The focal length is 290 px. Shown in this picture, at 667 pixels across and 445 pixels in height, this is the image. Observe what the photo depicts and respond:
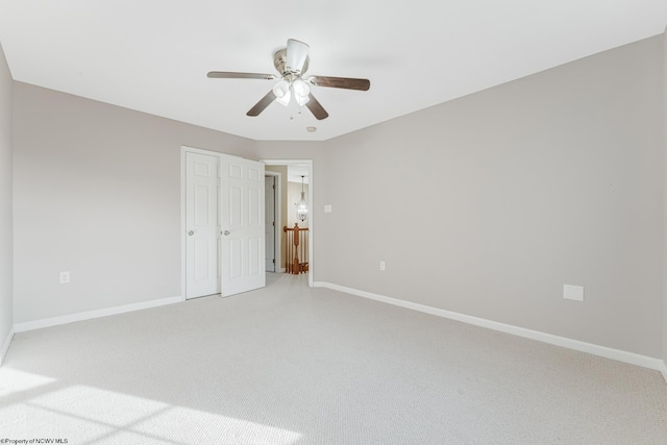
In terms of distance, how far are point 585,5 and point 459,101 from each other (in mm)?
1348

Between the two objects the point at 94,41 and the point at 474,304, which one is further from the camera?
the point at 474,304

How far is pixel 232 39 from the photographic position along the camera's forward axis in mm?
2133

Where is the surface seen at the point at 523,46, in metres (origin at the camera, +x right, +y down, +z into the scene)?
(1.46, -1.35, 2.23)

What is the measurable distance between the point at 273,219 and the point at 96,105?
11.8ft

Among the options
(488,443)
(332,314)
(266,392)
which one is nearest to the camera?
(488,443)

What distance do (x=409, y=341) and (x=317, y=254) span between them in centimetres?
242

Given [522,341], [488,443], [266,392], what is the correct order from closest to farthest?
[488,443], [266,392], [522,341]

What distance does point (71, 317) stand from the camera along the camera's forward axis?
308 cm

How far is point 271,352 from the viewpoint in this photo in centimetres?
238

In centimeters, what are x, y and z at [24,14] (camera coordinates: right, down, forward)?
(-201, -136, 189)

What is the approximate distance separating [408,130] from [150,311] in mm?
3830

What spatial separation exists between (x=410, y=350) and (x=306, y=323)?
112 cm

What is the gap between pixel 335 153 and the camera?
15.0 feet

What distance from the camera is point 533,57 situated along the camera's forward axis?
239 cm

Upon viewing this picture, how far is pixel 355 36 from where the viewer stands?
2117 mm

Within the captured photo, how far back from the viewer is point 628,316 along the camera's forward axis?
7.22 ft

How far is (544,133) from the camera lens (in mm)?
2590

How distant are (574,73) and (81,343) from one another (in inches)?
189

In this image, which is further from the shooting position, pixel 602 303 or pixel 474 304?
pixel 474 304

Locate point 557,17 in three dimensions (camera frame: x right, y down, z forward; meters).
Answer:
(1.48, -1.36, 1.92)

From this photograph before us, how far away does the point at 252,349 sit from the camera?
244 cm

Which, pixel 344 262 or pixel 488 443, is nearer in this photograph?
pixel 488 443
